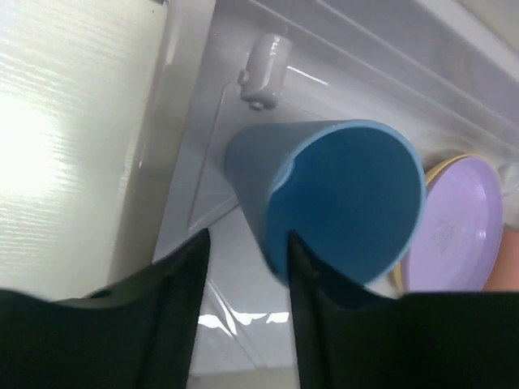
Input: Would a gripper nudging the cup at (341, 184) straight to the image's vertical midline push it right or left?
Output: left
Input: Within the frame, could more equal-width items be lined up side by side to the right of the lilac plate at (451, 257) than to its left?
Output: no
